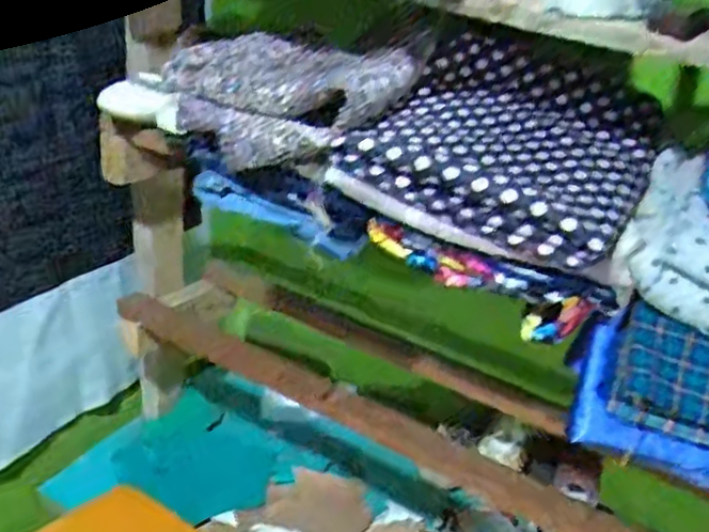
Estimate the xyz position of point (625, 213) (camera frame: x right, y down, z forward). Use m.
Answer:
(0.215, -0.042, 0.576)

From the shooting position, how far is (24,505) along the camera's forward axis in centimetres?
102.8

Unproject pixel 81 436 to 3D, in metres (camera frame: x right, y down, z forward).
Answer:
(-0.417, 0.260, 1.109)

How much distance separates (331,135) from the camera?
23.04 inches

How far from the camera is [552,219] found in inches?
21.18

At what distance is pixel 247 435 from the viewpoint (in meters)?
1.104

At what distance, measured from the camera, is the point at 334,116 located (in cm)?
57.9

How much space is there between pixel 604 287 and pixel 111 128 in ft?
1.768

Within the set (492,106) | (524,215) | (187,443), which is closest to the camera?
(524,215)

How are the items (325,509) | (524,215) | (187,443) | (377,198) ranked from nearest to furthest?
(524,215)
(377,198)
(325,509)
(187,443)

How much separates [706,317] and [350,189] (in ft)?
0.967

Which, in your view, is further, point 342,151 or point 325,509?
point 325,509

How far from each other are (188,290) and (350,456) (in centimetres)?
33.6

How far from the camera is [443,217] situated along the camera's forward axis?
58.1 centimetres

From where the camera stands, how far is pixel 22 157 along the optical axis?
845mm

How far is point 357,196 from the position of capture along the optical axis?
0.608 m

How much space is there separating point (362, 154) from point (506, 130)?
0.474 ft

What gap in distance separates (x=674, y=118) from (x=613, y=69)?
0.074 meters

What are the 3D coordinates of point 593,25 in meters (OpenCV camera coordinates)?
(0.186, -0.188, 0.565)

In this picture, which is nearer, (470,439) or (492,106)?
(492,106)

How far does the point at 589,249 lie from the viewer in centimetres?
52.9

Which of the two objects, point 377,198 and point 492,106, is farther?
point 492,106

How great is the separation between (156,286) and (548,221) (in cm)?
62.4
